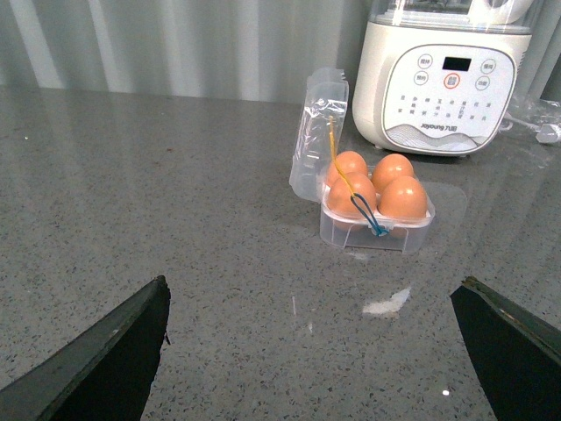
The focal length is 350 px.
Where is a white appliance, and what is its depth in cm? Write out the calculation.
Location: (441, 60)
Opposite edges: (360, 63), (514, 81)
Size in the image = √((514 - 360)² + (81 - 63)²) = 155 px
Real size ≈ 19.2 cm
Depth = focal length · real size / size in the image = 350 · 19.2 / 155 = 43.4 cm
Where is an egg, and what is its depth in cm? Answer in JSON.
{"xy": [394, 166], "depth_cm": 33.4}
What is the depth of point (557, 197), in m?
0.423
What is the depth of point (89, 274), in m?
0.273
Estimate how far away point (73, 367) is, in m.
0.065
